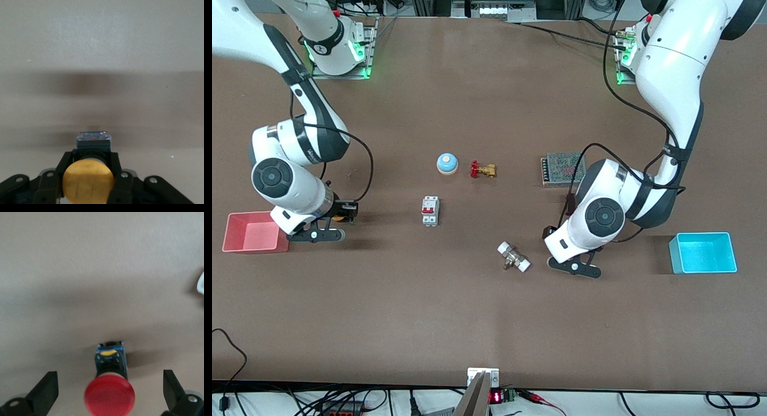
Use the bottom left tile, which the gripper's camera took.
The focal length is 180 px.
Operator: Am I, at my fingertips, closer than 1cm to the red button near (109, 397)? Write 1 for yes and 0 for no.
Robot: 0
